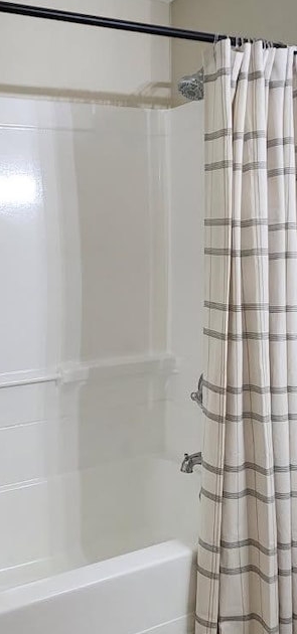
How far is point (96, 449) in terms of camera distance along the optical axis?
99.6 inches

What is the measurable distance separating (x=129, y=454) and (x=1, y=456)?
1.91ft

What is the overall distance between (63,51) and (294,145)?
1048mm

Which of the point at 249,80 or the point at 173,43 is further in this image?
the point at 173,43

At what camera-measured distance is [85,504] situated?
98.2 inches

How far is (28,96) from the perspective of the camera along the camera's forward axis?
7.58ft

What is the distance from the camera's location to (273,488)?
1853 mm

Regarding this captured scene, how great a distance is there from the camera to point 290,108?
5.99 feet

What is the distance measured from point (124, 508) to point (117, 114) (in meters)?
1.64

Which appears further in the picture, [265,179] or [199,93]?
[199,93]

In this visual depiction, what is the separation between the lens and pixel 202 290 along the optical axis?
244 centimetres

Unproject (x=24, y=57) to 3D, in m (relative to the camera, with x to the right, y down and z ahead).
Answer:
(-0.47, -0.98, 2.28)

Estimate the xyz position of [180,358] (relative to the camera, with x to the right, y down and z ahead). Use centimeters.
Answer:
(13, 18, 261)

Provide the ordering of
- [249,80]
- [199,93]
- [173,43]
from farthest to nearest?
1. [173,43]
2. [199,93]
3. [249,80]

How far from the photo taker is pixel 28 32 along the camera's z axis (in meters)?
2.27

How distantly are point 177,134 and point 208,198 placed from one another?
0.81m

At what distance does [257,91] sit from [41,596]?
5.02 ft

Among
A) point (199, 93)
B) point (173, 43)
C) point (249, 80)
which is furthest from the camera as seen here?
point (173, 43)

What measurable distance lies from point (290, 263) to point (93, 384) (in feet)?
3.36

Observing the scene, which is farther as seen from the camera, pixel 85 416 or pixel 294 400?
pixel 85 416

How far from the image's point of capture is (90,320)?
8.11 feet

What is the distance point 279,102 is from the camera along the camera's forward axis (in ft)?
5.91

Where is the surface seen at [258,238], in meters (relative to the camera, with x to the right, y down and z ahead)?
(0.30, -0.22, 1.78)
